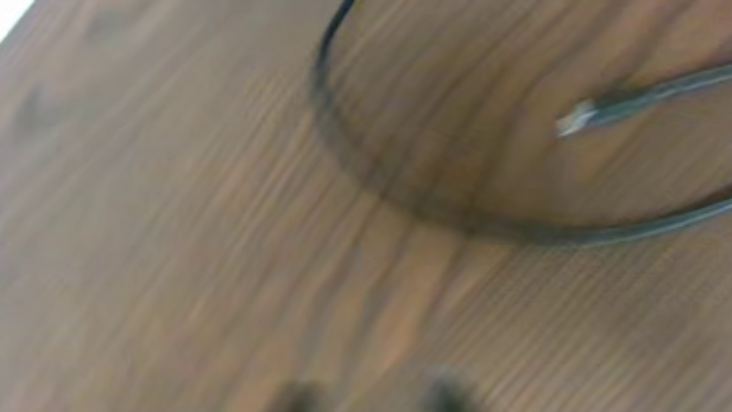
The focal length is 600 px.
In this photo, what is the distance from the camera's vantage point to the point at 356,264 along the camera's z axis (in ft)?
0.859

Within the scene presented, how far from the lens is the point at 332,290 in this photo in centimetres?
26.3

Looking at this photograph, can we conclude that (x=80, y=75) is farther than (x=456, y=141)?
Yes

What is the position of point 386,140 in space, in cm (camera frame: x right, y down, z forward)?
(0.9, -2.9, 27.1)

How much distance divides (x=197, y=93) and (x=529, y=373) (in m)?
0.220

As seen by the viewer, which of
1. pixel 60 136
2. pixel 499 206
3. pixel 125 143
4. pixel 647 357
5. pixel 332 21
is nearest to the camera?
pixel 647 357

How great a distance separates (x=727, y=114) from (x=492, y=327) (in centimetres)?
11.5

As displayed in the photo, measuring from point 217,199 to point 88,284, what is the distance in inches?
3.60

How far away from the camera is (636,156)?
8.92 inches

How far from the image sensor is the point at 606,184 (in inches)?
8.99

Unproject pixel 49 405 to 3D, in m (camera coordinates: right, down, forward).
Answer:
(-0.168, 0.106, 0.312)

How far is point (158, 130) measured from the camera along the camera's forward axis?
1.079 feet

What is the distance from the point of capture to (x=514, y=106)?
0.824 feet

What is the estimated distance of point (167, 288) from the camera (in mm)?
300

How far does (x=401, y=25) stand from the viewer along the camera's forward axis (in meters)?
0.283

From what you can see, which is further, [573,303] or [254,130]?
[254,130]

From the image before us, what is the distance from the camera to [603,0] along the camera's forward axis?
0.247 metres

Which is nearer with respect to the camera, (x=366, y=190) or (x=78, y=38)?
(x=366, y=190)

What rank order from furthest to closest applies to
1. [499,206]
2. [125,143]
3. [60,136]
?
[60,136], [125,143], [499,206]

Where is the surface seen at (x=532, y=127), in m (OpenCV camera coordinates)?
(0.068, -0.032, 0.246)

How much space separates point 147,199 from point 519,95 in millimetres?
198

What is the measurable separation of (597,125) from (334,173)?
0.114 m

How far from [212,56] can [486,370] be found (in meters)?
0.217
